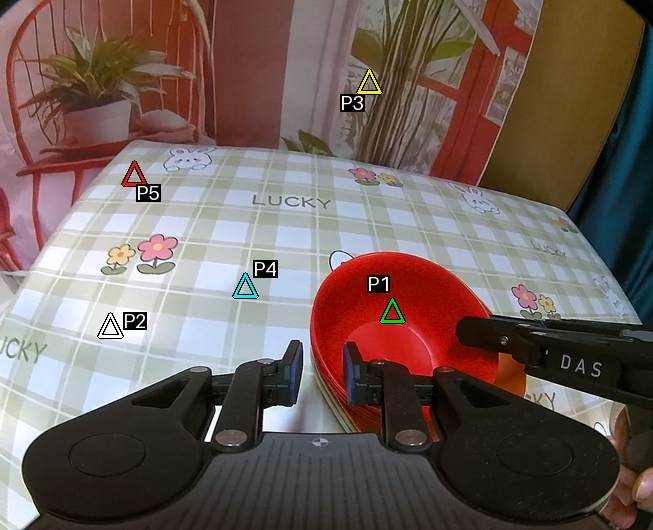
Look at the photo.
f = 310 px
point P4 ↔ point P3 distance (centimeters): 34.8
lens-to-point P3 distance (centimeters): 37.7
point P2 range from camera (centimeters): 19.3
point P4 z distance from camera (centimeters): 24.3
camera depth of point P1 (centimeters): 21.9
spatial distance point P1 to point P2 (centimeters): 21.7
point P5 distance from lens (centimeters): 33.3
